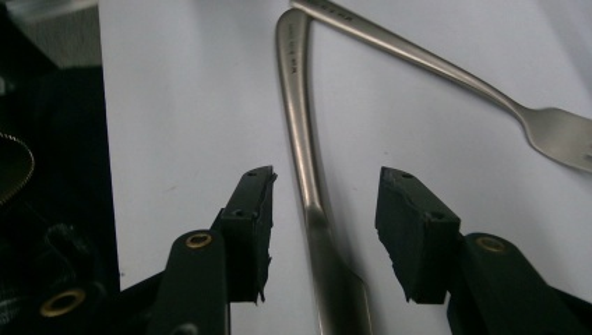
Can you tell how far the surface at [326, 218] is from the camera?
~13.5 cm.
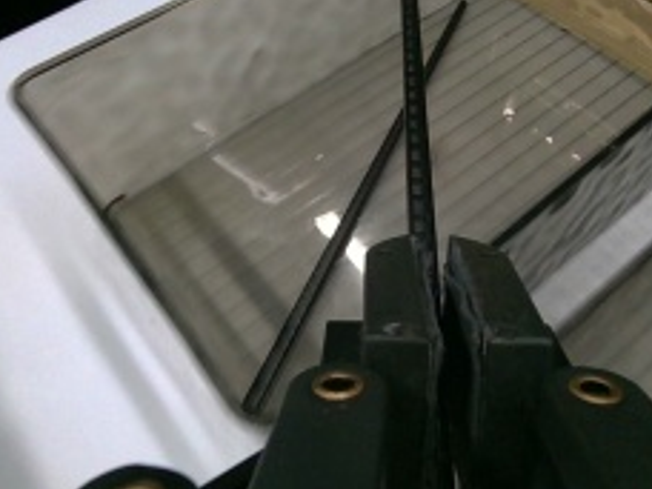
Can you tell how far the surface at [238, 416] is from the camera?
~23.0 cm.
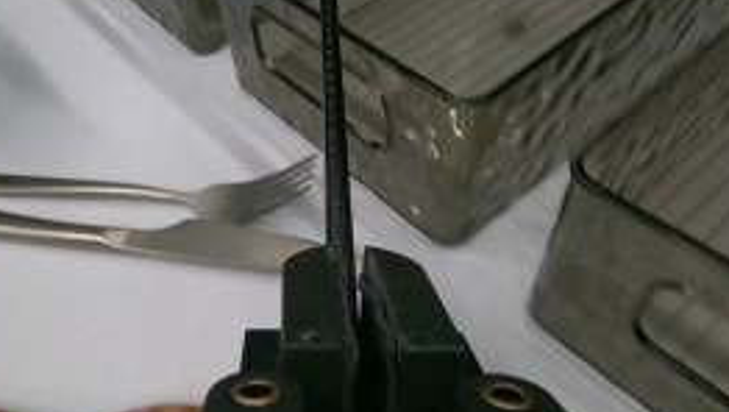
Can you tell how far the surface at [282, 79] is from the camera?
~26.9 cm.
